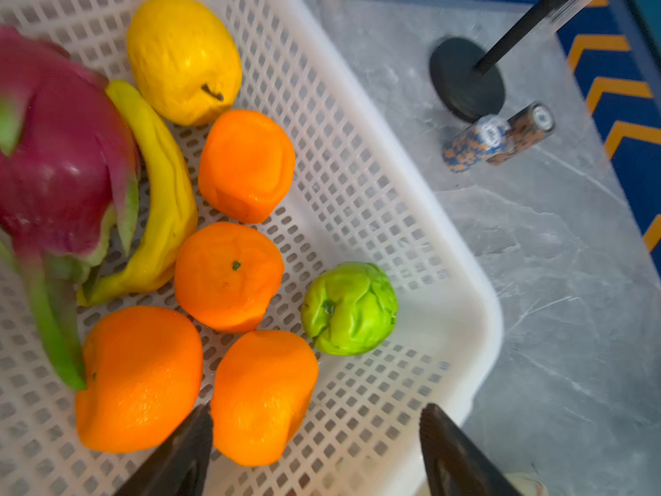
What's the along-axis gap between the gripper tips and the white basket at pixel (x=481, y=310)? (in centimetres) Leave out the unit.
9.1
What's the horizontal offset of the green fruit at pixel (x=350, y=308) from the tool tip in this view? (in centimetres) Leave out the unit. Use signs: + is left.
-2.3
Is the yellow fruit at pixel (x=183, y=59) positioned to the left or right of the gripper in this frame?
left
What is the Euclidean distance from the gripper fingertips to the magenta dragon fruit at pixel (x=40, y=153)? (in centimetres) Leave out the unit.
18.1
What's the forward offset of the green fruit at pixel (x=350, y=308) from the fingertips along the tool axis? (in centimetres) Leave out the unit.
9.6
hmm, the white basket at pixel (x=481, y=310)... left of my hand or right?
right
